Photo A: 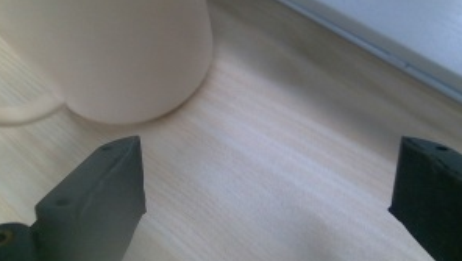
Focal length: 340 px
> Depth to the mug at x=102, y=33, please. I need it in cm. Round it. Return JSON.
{"estimate_cm": 11}
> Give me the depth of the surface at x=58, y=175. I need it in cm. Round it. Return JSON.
{"estimate_cm": 16}
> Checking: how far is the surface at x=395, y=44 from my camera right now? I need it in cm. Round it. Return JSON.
{"estimate_cm": 17}
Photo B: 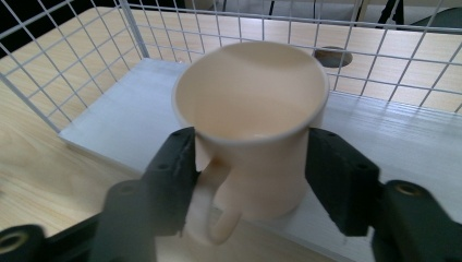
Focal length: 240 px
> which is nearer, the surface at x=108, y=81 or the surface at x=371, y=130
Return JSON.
{"estimate": "surface at x=371, y=130"}
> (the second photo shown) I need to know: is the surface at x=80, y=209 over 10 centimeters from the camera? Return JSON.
{"estimate": true}
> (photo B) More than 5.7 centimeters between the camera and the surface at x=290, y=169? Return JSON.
{"estimate": true}
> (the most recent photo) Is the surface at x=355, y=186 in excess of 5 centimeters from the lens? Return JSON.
{"estimate": true}
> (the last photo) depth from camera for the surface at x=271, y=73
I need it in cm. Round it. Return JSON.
{"estimate_cm": 18}
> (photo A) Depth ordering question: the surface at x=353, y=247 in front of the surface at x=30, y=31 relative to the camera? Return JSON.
{"estimate": false}
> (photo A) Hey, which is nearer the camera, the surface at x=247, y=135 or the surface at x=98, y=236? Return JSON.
{"estimate": "surface at x=98, y=236"}
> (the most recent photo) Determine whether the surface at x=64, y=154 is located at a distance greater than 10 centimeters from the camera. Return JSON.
{"estimate": true}
